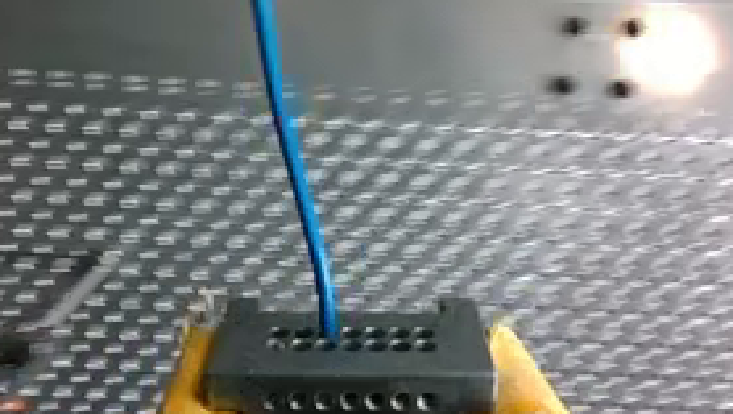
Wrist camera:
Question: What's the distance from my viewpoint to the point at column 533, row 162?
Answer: 43.7 centimeters

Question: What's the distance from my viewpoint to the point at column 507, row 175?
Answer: 43.9 centimeters

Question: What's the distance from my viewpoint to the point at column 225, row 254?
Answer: 44.9 centimeters

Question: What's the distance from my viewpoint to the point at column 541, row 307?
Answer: 46.0 centimeters

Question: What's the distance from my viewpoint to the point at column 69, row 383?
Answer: 46.9 centimeters

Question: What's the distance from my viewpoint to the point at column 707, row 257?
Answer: 45.3 centimeters

